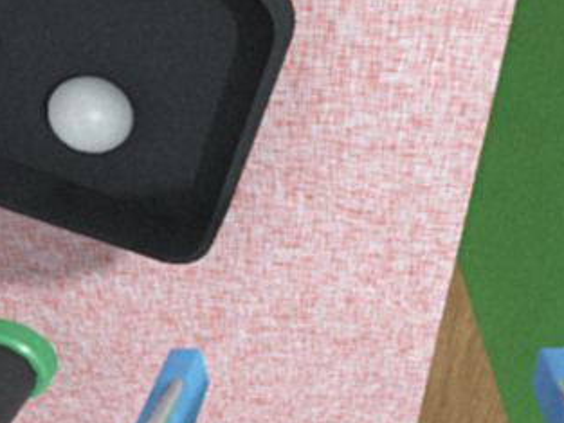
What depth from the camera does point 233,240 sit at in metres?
0.403

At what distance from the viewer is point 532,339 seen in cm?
74.8

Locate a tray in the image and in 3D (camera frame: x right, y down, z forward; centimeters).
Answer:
(35, 15), at (-15.1, -12.4, 33.4)

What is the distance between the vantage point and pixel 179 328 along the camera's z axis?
0.458 metres

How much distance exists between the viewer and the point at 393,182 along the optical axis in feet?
1.174

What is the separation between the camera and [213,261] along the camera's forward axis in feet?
1.365

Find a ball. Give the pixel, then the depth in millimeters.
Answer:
(90, 114), 313 millimeters

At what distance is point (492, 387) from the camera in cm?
159.5

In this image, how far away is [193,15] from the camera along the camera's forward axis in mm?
318
